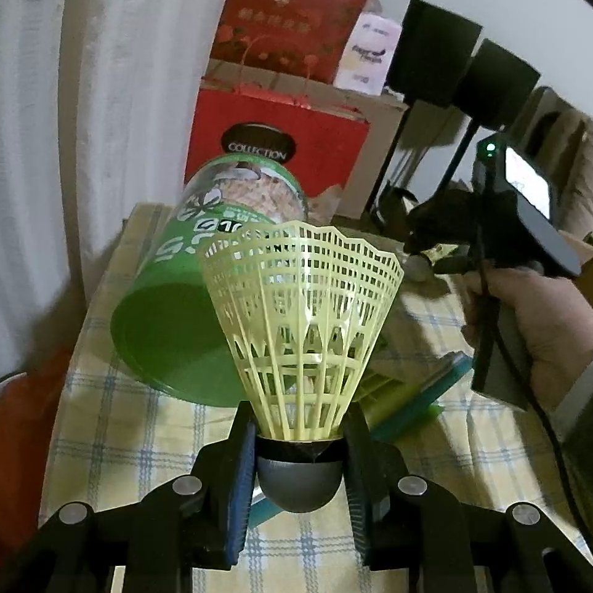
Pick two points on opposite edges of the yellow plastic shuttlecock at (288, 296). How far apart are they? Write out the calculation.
True size ≈ 5.0 cm
Edges: (248, 397), (317, 227)
Size in pixels = √((317 − 248)² + (397 − 227)²) = 183 px
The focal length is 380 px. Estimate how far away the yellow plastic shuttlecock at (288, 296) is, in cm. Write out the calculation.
Depth = focal length × true size ÷ size in pixels = 380 × 5.0 ÷ 183 = 10.4 cm
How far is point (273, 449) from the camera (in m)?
0.102
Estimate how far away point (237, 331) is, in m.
0.104
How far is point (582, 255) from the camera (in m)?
0.442
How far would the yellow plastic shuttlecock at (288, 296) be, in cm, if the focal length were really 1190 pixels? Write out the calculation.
Depth = focal length × true size ÷ size in pixels = 1190 × 5.0 ÷ 183 = 32.5 cm
